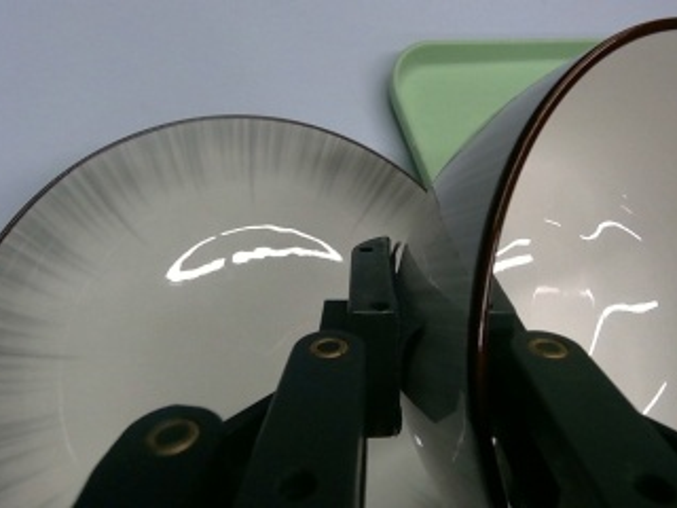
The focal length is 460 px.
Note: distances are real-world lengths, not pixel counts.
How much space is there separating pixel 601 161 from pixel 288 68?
0.152m

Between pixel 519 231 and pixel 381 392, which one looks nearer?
pixel 381 392

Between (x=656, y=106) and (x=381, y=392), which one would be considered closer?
(x=381, y=392)

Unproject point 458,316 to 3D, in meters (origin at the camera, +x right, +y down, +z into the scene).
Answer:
(0.020, 0.010, 0.076)

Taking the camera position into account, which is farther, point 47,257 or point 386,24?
point 386,24

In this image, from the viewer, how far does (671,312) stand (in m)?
0.155

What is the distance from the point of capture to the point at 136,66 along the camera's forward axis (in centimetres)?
20.3

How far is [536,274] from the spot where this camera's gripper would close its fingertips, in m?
0.064

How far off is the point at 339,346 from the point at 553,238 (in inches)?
4.24

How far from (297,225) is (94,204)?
0.075 meters

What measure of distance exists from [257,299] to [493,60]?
208 millimetres

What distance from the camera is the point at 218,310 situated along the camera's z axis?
0.178 meters

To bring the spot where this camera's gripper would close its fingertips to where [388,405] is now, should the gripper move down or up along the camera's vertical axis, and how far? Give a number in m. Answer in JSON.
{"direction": "down", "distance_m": 0.019}

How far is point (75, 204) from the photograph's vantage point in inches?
6.23

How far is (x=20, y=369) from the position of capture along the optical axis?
146 mm

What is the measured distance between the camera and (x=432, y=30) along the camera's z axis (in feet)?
0.889

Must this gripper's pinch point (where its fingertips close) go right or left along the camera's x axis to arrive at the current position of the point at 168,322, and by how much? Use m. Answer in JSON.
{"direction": "left", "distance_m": 0.079}

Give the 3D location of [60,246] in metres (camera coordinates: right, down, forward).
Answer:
(-0.092, -0.002, 0.157)

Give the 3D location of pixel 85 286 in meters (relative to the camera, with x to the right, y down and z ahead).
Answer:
(-0.087, 0.011, 0.163)

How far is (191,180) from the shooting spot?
18.3cm

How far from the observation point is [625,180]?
0.145 metres

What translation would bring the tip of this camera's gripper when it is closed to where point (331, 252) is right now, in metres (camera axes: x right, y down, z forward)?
(-0.019, -0.008, 0.085)

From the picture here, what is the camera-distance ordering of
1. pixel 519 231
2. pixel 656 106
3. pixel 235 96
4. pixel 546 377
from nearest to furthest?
pixel 546 377, pixel 656 106, pixel 519 231, pixel 235 96

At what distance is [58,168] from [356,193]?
0.116 metres

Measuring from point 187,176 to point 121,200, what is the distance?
2.5cm

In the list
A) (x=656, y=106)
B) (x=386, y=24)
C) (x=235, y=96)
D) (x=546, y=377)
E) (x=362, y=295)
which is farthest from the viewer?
(x=386, y=24)

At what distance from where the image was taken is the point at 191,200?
18.4 centimetres
